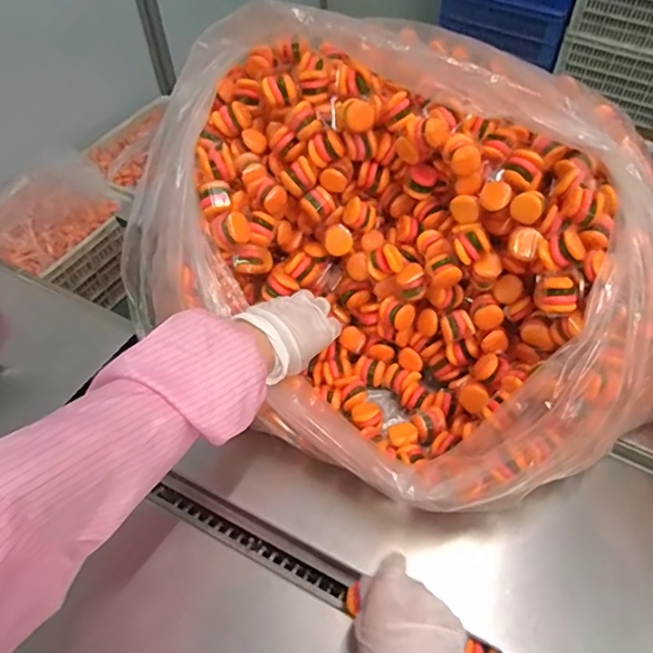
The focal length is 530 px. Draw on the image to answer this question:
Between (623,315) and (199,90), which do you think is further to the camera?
(199,90)

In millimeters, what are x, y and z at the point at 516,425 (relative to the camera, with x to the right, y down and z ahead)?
(161, 84, 432)

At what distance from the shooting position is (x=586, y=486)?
986 millimetres

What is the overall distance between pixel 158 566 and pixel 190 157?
388 mm

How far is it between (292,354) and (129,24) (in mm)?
1474

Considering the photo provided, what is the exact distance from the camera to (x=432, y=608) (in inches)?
14.92

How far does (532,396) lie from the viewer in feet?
1.404

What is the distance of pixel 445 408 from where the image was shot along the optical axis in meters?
0.535

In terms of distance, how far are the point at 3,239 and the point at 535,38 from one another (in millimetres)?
1829

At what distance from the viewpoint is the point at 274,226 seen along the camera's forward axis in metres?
0.541

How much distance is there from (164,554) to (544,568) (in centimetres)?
84.0

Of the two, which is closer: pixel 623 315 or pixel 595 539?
pixel 623 315

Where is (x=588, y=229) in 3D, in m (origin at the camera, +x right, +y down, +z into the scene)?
(0.237, -0.087, 0.456)

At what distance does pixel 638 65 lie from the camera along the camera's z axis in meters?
1.767

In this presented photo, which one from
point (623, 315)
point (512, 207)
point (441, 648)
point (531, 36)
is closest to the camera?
point (441, 648)

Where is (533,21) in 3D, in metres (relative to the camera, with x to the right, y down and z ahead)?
(0.745, -1.091, 1.836)

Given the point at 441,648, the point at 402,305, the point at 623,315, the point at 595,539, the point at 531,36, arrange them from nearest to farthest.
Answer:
the point at 441,648, the point at 623,315, the point at 402,305, the point at 595,539, the point at 531,36

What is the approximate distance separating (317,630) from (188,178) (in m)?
0.428

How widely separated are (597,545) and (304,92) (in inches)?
37.04

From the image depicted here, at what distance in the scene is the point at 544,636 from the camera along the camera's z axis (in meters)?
0.980

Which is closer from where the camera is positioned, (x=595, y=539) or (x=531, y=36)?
(x=595, y=539)

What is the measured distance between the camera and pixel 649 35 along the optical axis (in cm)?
169.4

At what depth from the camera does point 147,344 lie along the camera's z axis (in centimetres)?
40.6
